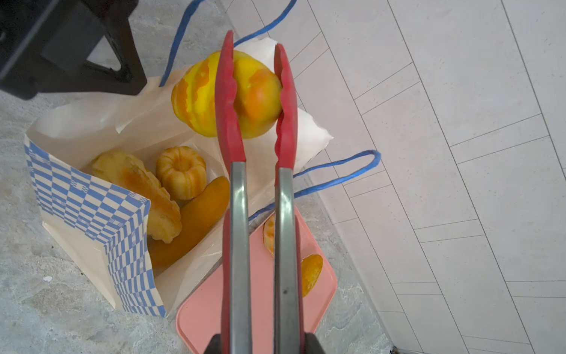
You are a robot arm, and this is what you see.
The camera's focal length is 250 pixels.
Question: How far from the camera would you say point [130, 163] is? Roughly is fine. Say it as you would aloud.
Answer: Thirty-one centimetres.

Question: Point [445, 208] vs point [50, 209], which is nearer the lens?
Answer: Point [50, 209].

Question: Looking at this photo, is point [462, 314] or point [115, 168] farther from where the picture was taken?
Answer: Point [462, 314].

